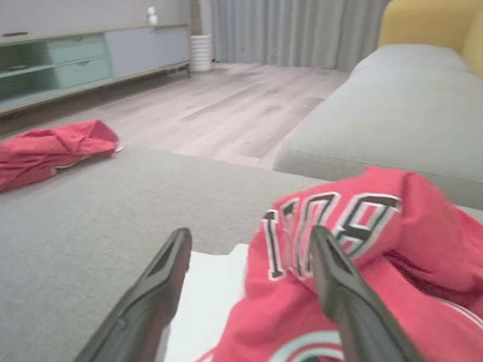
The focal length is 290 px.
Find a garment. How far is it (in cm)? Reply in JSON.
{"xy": [24, 159], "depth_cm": 41.2}
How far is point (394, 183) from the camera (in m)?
0.190
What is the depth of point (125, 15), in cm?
262.6
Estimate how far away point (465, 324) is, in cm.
15.3
